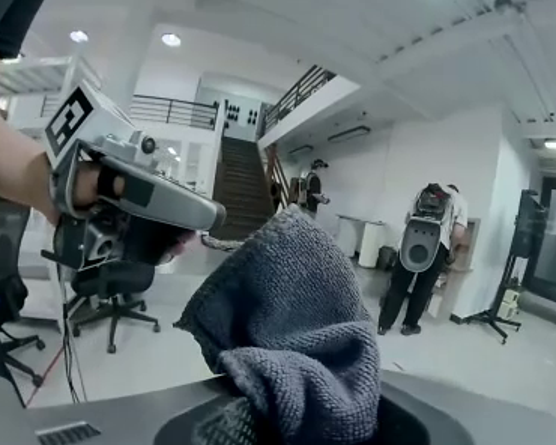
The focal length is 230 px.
Camera distance of the spot at (484,77) (metres)? Answer in a sentence. Answer: By my estimate, the spot at (484,77) is 1.77m from the camera.
How far into the scene is the spot at (472,269), counting from the camera (metres)? Answer in a sentence. Answer: Measured from the camera, the spot at (472,269) is 2.12m away.
What's the depth to the spot at (154,68) (metres)? Answer in a sentence. Answer: The z-distance from the camera to the spot at (154,68) is 6.98m.
For the log: distance between the spot at (472,269) and the spot at (430,212) (metres)? Answer in a sentence. Answer: Between the spot at (472,269) and the spot at (430,212), the distance is 1.31m.
Camera distance of the spot at (424,173) (metres)? Answer in a sentence. Answer: Looking through the camera, the spot at (424,173) is about 3.06m away.
which one closer to camera, the spot at (163,152) or the spot at (430,212)? Answer in a sentence. Answer: Checking the spot at (163,152) against the spot at (430,212), the one with less depth is the spot at (430,212).
What's the distance between the spot at (163,152) and the spot at (496,349) (metres)? Answer in a sentence. Answer: The segment joining the spot at (163,152) and the spot at (496,349) has a length of 9.10m.
